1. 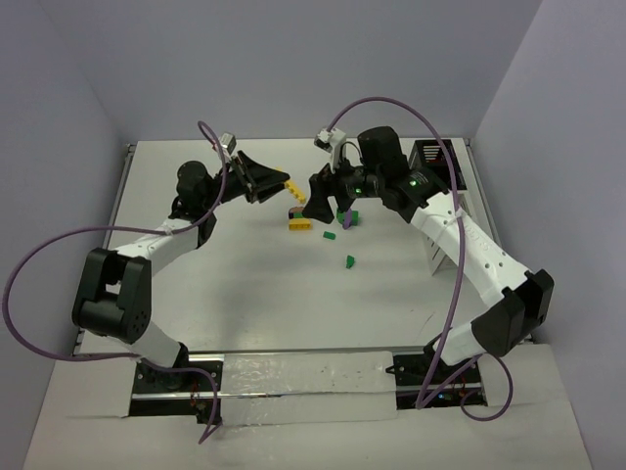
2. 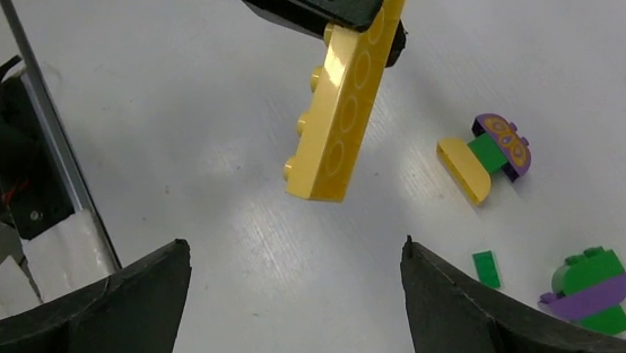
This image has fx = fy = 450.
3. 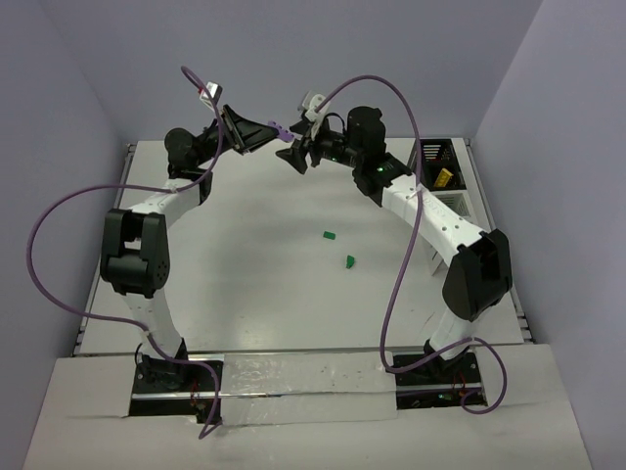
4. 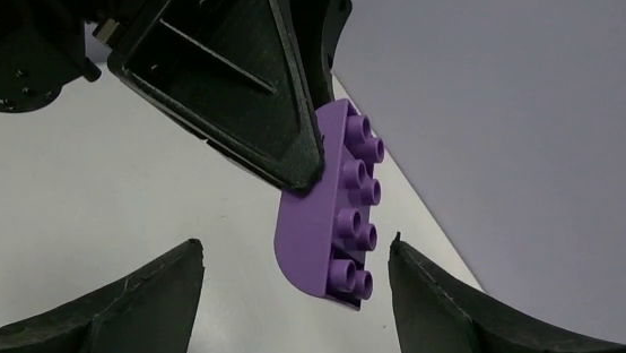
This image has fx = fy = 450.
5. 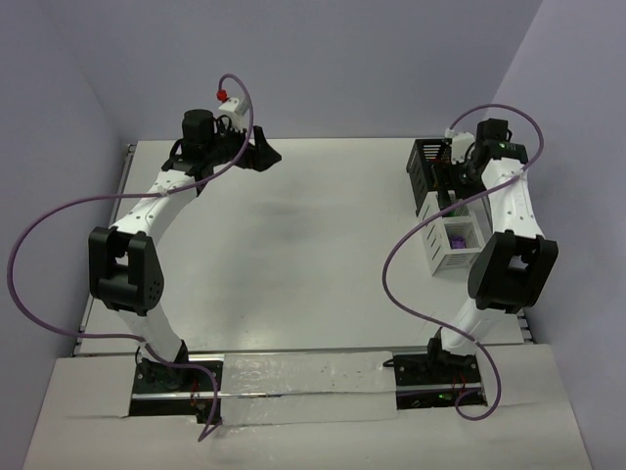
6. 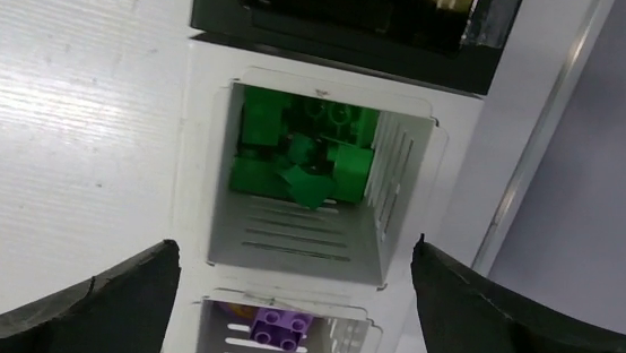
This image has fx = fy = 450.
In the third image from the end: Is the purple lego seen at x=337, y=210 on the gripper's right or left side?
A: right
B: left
A
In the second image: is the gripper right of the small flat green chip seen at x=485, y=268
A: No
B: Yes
A
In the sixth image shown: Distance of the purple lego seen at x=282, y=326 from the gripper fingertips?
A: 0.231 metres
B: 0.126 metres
B
